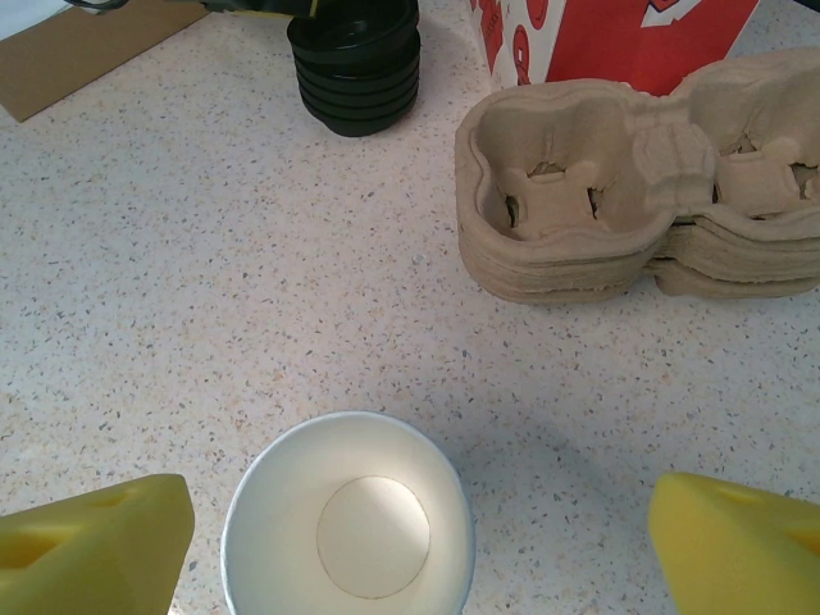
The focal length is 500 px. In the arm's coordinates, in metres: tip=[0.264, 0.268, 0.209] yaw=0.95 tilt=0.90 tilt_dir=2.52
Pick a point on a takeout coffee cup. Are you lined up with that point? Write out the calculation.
Takeout coffee cup: at (347, 514)
Where the gripper would land if lowered vertically: (419, 533)
Error right in the picture ≈ -0.039 m
Error up in the picture ≈ 0.010 m
Picture right, in the arm's axes = (cos(yaw), sin(yaw)) = (cos(0.95), sin(0.95)) = (0.582, 0.813)
Picture up, in the arm's axes = (-sin(yaw), cos(yaw)) = (-0.813, 0.582)
Move = error right · picture right + error up · picture up = -0.039 · (0.582, 0.813) + 0.010 · (-0.813, 0.582) = (-0.031, -0.026) m
Target = tip + move = (0.264, 0.268) + (-0.031, -0.026) = (0.233, 0.242) m
Length of the move = √((-0.031)² + (-0.026)²) = 0.040 m
Lined up (within 0.02 m)? 0.040 ≥ 0.02, so no
